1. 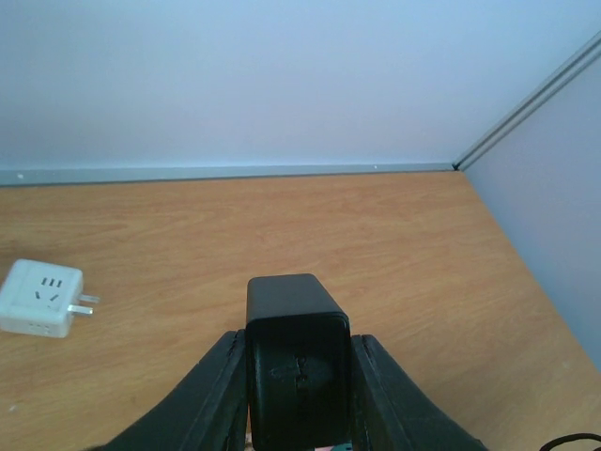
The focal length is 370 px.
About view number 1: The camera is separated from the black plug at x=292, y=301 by 0.103 m.
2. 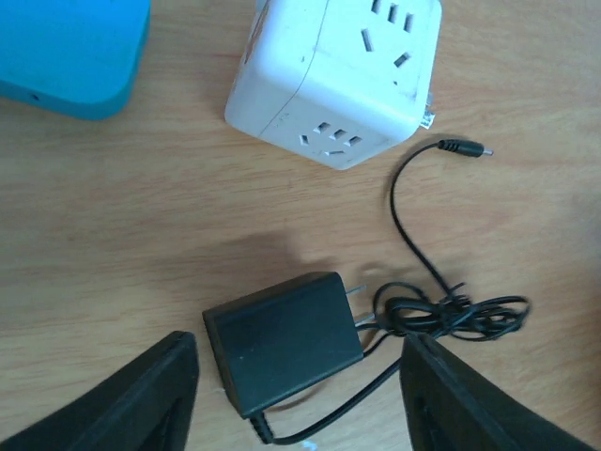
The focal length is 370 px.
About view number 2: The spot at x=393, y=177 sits 0.181 m from the camera.
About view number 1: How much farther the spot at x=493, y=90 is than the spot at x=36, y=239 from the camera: 0.293 m.
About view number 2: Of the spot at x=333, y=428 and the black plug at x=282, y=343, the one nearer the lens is the black plug at x=282, y=343.
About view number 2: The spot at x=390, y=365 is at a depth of 0.085 m.
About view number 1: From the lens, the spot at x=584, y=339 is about 0.753 m away.
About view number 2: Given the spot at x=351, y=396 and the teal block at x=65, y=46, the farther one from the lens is the spot at x=351, y=396.
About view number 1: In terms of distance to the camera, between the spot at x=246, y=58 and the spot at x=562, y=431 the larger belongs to the spot at x=562, y=431.
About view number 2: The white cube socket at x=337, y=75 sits 0.108 m from the camera.
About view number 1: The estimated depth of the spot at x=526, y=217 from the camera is 0.832 m.
